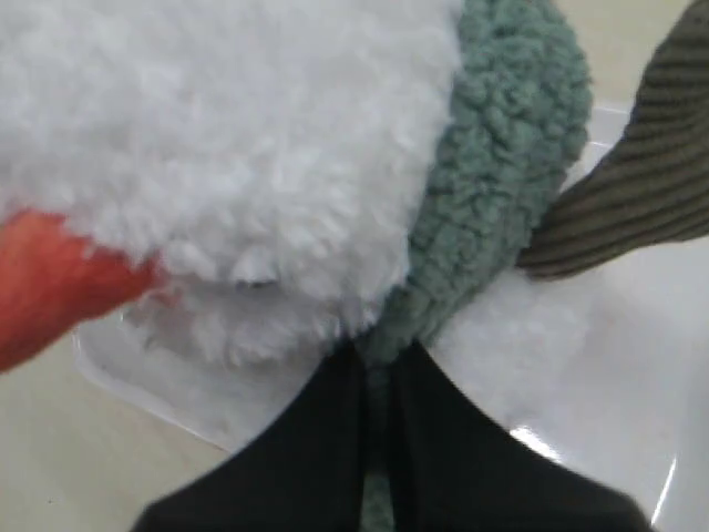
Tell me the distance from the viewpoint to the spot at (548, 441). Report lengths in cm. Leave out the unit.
20.5
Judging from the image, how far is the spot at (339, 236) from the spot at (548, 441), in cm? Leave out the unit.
15.8
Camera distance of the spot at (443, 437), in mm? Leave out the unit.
73
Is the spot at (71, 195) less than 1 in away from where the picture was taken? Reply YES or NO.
NO
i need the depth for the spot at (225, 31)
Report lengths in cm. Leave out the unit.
8.0
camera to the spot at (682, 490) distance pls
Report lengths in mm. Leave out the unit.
187
